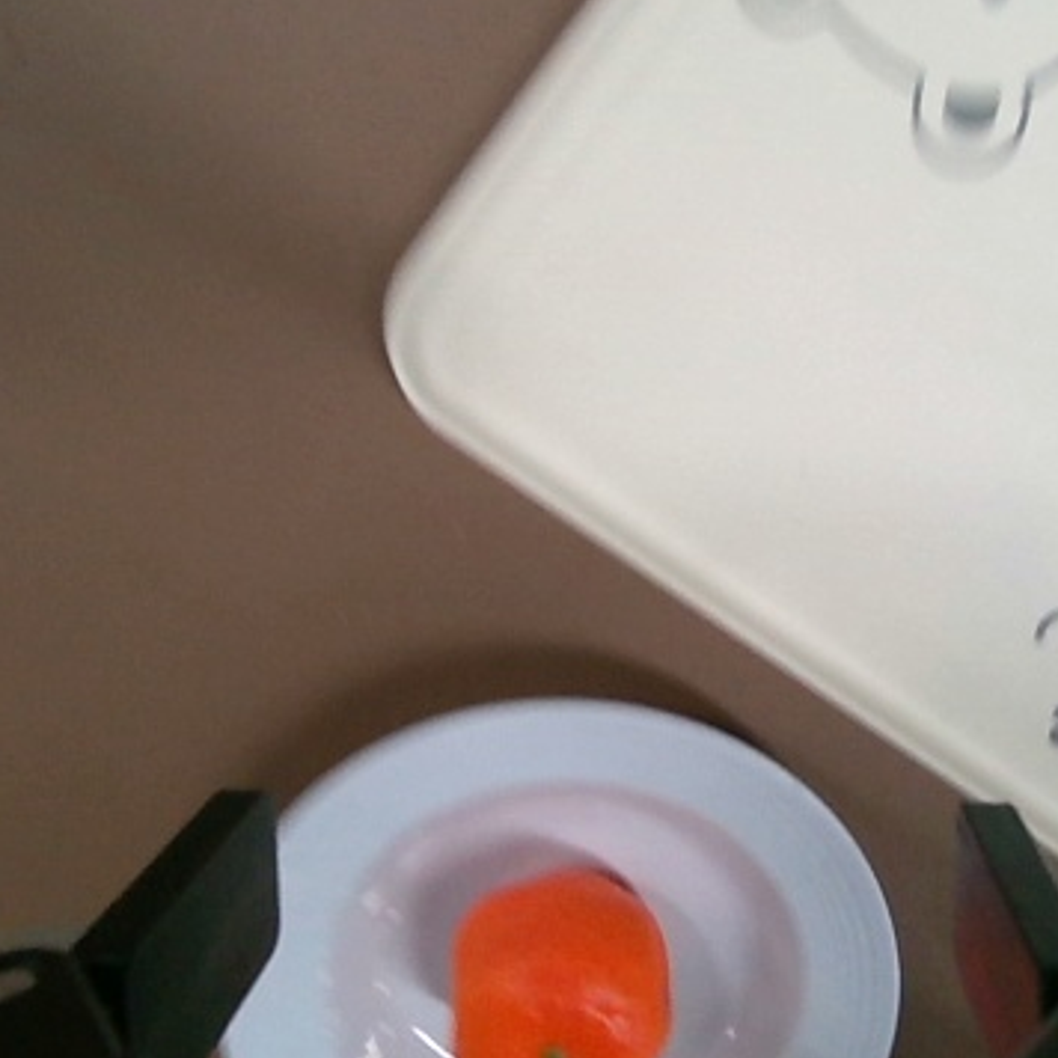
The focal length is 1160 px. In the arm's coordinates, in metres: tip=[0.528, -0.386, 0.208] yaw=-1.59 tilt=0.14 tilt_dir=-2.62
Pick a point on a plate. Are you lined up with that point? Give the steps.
Plate: pixel (491, 794)
Going straight down, the gripper lands at: (611, 499)
Error right in the image ≈ -0.041 m
Error up in the image ≈ -0.092 m
Image right, in the arm's axes = (cos(yaw), sin(yaw)) = (cos(-1.59), sin(-1.59)) = (-0.019, -1.000)
Image up, in the arm's axes = (-sin(yaw), cos(yaw)) = (1.000, -0.019)
Move = error right × image right + error up × image up = -0.041 × (-0.019, -1.000) + (-0.092) × (1.000, -0.019) = (-0.091, 0.043) m
New position = tip + move = (0.528, -0.386) + (-0.091, 0.043) = (0.437, -0.343) m
Length of the move = √((-0.091)² + 0.043²) = 0.101 m
Lined up (within 0.02 m)? 0.101 ≥ 0.02, so no
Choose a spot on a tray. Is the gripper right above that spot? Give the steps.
Tray: pixel (988, 265)
Going straight down, the gripper lands at: (611, 499)
Error right in the image ≈ 0.116 m
Error up in the image ≈ 0.070 m
Image right, in the arm's axes = (cos(yaw), sin(yaw)) = (cos(-1.59), sin(-1.59)) = (-0.019, -1.000)
Image up, in the arm's axes = (-sin(yaw), cos(yaw)) = (1.000, -0.019)
Move = error right × image right + error up × image up = 0.116 × (-0.019, -1.000) + 0.070 × (1.000, -0.019) = (0.068, -0.117) m
New position = tip + move = (0.528, -0.386) + (0.068, -0.117) = (0.596, -0.503) m
Length of the move = √(0.068² + (-0.117)²) = 0.135 m
Lined up (within 0.02 m)? 0.135 ≥ 0.02, so no
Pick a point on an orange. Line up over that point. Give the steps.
Orange: pixel (566, 1017)
Going straight down, the gripper lands at: (611, 499)
Error right in the image ≈ -0.019 m
Error up in the image ≈ -0.151 m
Image right, in the arm's axes = (cos(yaw), sin(yaw)) = (cos(-1.59), sin(-1.59)) = (-0.019, -1.000)
Image up, in the arm's axes = (-sin(yaw), cos(yaw)) = (1.000, -0.019)
Move = error right × image right + error up × image up = -0.019 × (-0.019, -1.000) + (-0.151) × (1.000, -0.019) = (-0.151, 0.022) m
New position = tip + move = (0.528, -0.386) + (-0.151, 0.022) = (0.377, -0.364) m
Length of the move = √((-0.151)² + 0.022²) = 0.153 m
Lined up before moving (within 0.02 m)? 0.153 ≥ 0.02, so no
